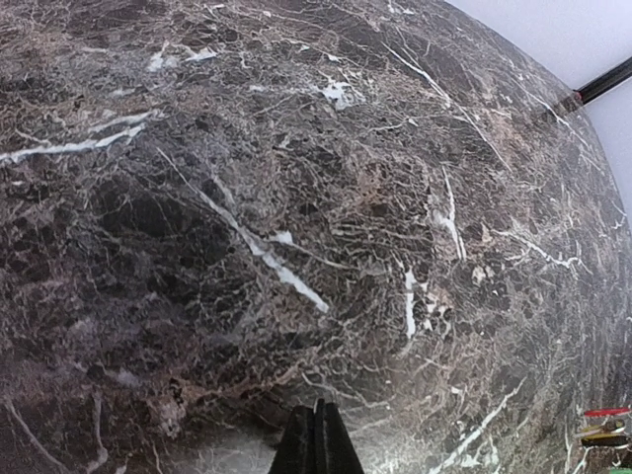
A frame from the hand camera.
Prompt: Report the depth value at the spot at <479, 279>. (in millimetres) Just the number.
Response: 217

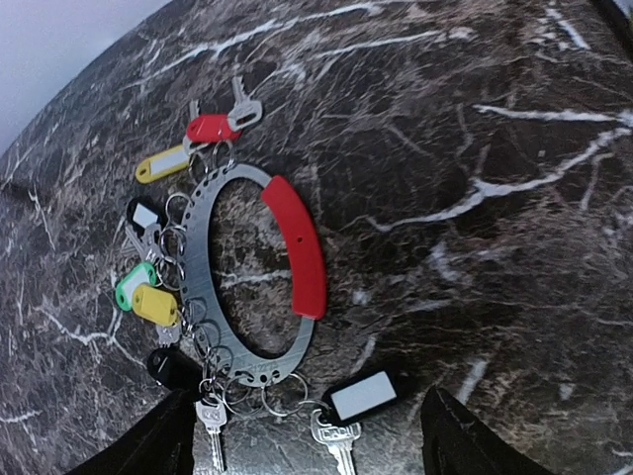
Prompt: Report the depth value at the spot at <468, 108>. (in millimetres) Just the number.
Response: 156

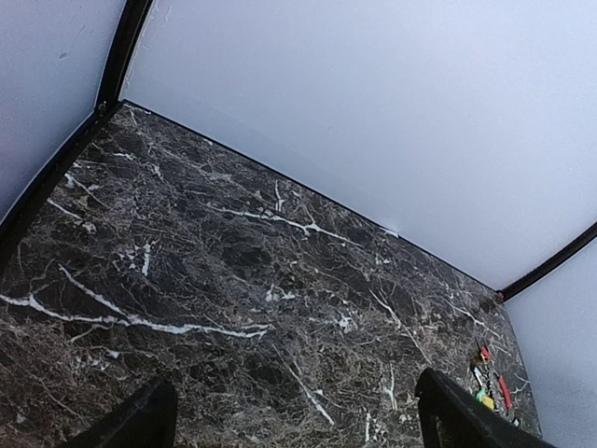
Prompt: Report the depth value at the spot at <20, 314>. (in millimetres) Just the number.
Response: 199

